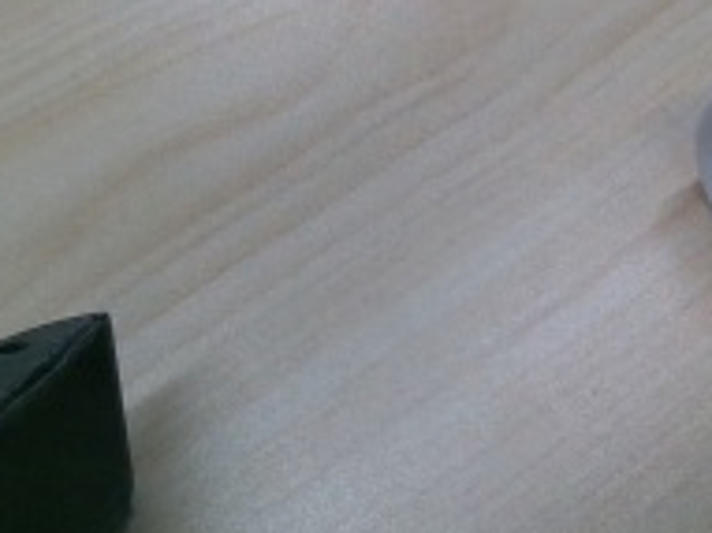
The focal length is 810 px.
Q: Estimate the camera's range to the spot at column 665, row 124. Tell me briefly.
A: Roughly 0.121 meters.
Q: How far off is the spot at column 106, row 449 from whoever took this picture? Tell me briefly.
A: 0.085 meters or so.
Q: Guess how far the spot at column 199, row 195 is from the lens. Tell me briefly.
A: Estimated at 0.123 meters.
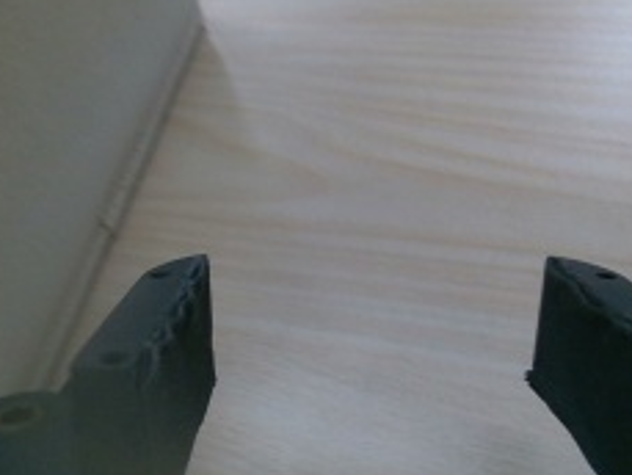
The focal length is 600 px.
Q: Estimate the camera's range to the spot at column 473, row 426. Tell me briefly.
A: Roughly 0.140 meters.
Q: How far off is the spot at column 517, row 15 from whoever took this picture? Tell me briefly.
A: 0.222 meters or so.
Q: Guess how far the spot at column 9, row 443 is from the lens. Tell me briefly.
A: Estimated at 0.061 meters.
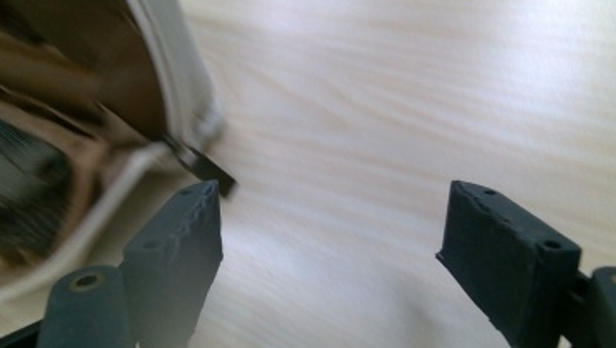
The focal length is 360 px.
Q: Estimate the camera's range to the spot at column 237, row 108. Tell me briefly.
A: Roughly 0.189 meters.
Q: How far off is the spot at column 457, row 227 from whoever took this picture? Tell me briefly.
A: 0.094 meters or so.
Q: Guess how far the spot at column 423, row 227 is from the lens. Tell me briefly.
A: Estimated at 0.147 meters.
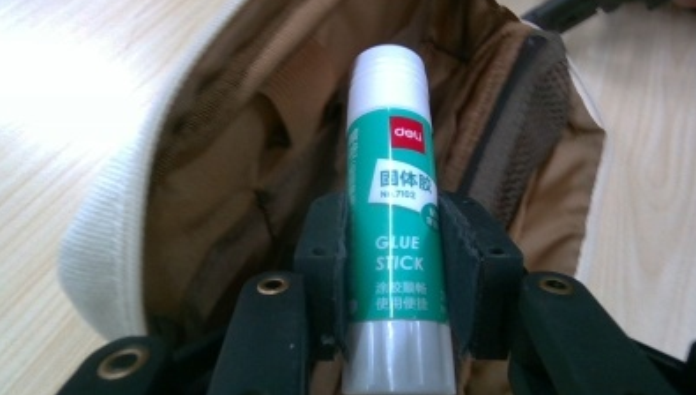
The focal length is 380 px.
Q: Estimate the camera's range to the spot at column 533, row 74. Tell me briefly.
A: Roughly 0.174 meters.
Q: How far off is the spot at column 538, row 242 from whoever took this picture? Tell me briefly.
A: 0.175 meters or so.
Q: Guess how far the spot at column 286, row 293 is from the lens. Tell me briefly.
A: Estimated at 0.068 meters.
